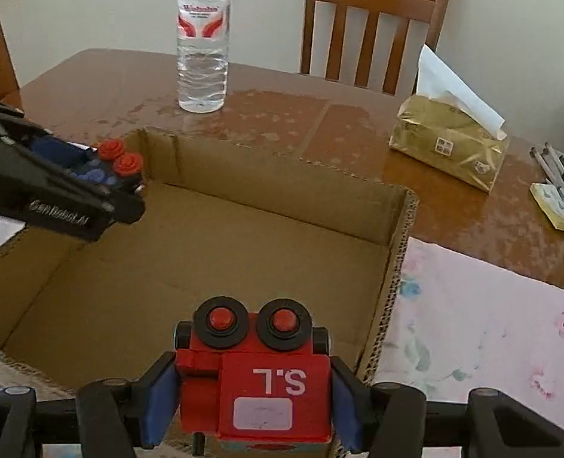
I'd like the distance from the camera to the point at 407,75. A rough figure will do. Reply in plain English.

Relative to the camera, the point at 407,75 sits at a depth of 115 cm.

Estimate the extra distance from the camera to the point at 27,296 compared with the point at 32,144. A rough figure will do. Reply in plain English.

Measured from the camera, the point at 27,296 sits behind the point at 32,144 by 5 cm.

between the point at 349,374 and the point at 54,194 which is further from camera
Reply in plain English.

Between the point at 54,194 and the point at 349,374, the one that lies farther from the camera is the point at 54,194.

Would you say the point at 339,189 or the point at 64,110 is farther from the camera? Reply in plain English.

Of the point at 339,189 and the point at 64,110, the one with the larger depth is the point at 64,110.

